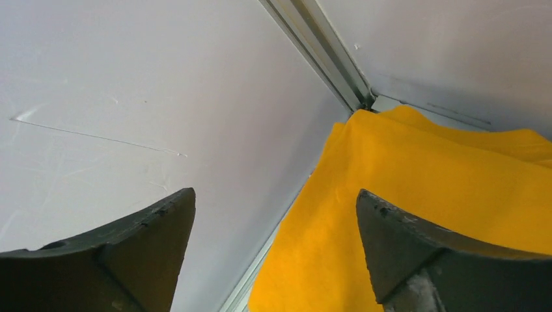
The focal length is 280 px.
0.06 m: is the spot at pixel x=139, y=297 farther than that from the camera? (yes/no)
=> yes
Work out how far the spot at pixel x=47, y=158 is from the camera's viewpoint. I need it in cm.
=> 19.4
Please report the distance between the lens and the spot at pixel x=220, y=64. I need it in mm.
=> 241
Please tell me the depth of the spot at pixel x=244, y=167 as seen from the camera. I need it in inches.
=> 12.3
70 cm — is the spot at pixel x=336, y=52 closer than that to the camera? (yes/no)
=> yes
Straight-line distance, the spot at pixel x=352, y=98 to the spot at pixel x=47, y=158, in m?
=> 0.314
